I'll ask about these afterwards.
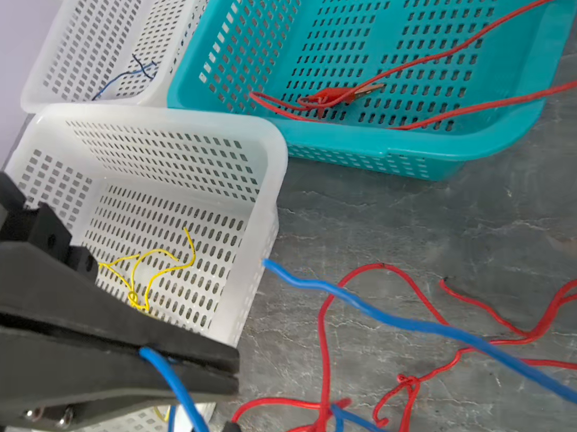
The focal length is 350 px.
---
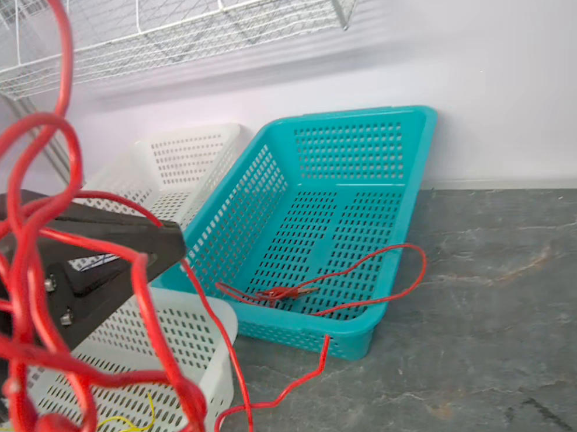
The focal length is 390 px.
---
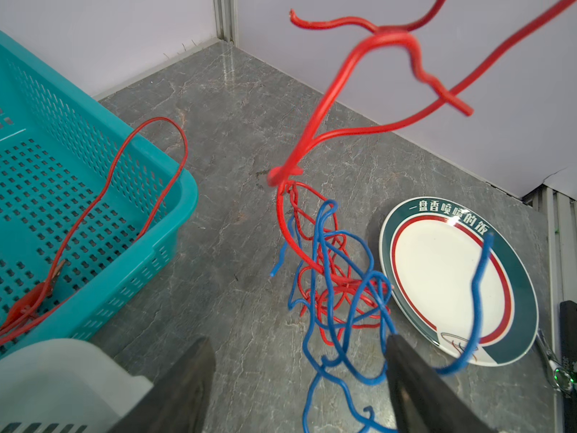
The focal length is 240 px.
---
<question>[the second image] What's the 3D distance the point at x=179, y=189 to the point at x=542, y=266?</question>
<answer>604 mm</answer>
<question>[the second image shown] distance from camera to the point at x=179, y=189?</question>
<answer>775 mm</answer>
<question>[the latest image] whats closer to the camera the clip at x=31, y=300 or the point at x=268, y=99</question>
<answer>the clip at x=31, y=300</answer>
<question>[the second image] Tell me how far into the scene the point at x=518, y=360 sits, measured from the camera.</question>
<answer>370 mm</answer>
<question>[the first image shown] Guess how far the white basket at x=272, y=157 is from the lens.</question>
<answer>246 mm</answer>
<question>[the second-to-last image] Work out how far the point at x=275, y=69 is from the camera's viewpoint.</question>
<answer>601 mm</answer>
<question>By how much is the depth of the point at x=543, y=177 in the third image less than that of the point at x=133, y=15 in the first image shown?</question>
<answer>127 mm</answer>
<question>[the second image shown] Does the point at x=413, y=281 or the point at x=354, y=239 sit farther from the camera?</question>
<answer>the point at x=354, y=239</answer>
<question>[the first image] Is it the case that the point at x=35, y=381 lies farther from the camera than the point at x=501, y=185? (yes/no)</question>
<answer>no</answer>
